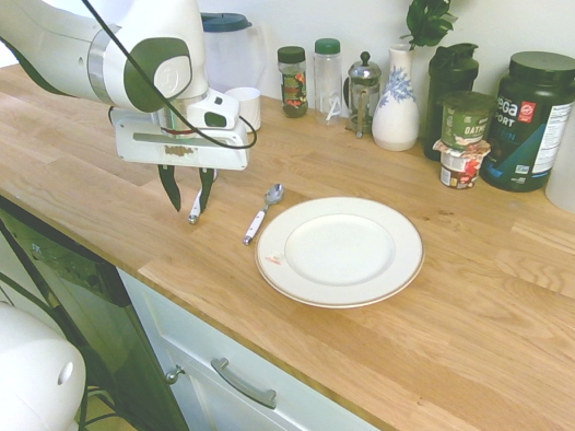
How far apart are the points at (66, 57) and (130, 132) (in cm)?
16.8
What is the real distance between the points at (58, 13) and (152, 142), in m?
0.202
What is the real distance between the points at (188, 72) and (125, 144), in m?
0.188
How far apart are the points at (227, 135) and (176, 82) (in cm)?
12.5
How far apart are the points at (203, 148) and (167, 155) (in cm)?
5.9
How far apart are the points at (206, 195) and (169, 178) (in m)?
0.062
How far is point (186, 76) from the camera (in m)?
0.540
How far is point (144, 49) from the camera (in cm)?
47.8
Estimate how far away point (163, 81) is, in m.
0.505
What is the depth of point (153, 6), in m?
0.507
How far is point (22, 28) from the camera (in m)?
0.456
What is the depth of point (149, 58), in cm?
48.0
